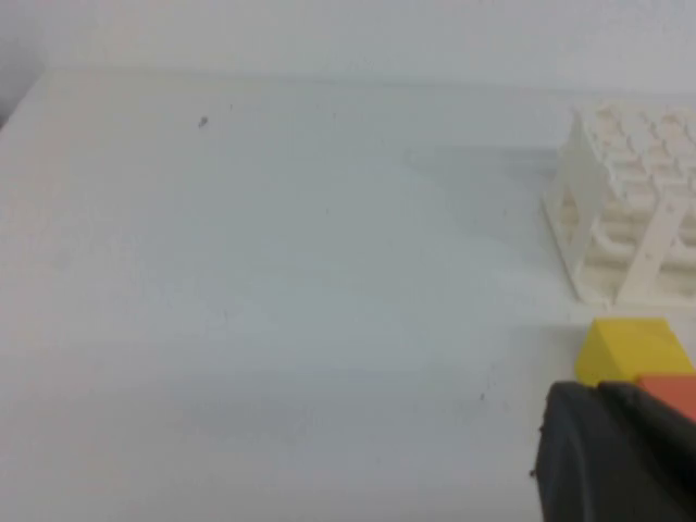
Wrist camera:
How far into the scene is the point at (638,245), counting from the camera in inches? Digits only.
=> 13.7
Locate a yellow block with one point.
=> (631,348)
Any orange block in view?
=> Yes
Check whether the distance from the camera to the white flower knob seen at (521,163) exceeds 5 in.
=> Can't see any white flower knob
